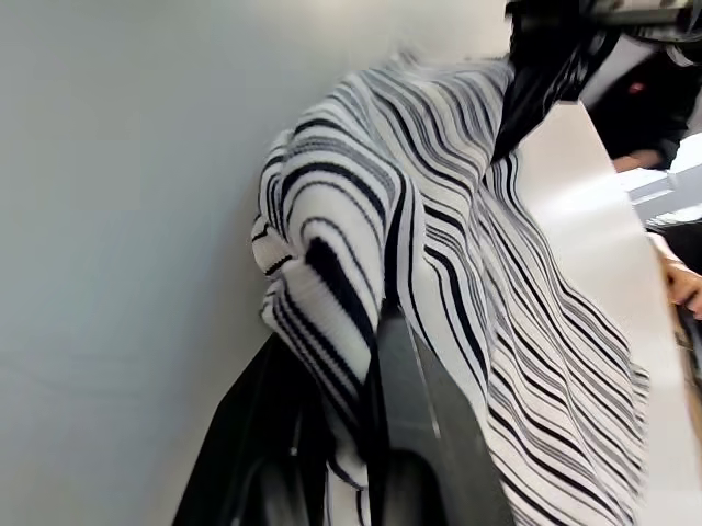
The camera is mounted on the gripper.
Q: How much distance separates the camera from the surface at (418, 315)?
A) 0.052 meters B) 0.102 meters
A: B
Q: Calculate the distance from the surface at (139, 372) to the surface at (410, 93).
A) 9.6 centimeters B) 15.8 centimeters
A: B
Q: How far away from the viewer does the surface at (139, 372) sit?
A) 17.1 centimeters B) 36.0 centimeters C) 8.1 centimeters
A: C
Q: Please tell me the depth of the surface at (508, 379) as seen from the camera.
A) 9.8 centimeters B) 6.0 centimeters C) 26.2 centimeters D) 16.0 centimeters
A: D
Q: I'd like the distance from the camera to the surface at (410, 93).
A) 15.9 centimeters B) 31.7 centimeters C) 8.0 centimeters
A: A
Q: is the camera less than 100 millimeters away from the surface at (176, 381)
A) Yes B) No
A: A
